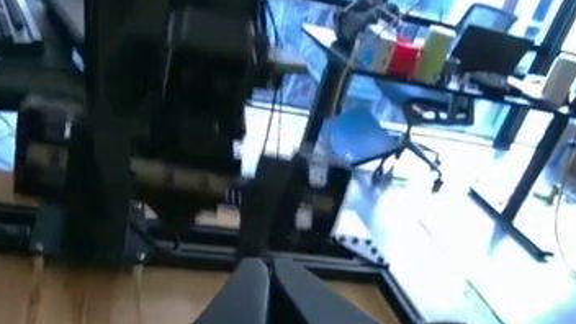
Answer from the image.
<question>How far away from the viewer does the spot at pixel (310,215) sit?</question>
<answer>Estimated at 0.308 m.</answer>
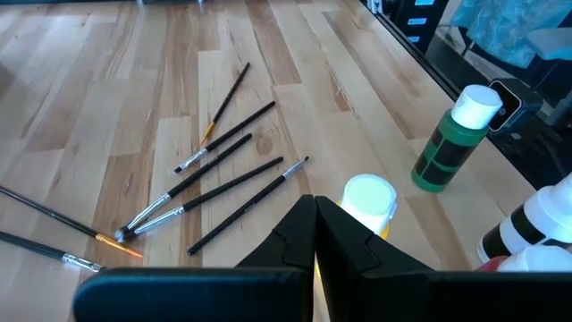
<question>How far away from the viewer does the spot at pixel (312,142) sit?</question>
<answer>Estimated at 0.306 m.</answer>
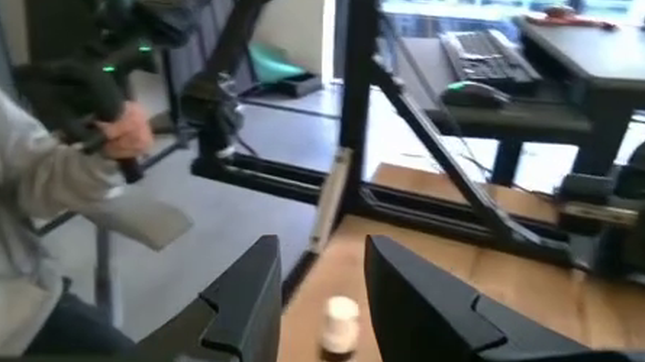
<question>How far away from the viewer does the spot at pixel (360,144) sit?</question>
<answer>Estimated at 0.646 m.</answer>
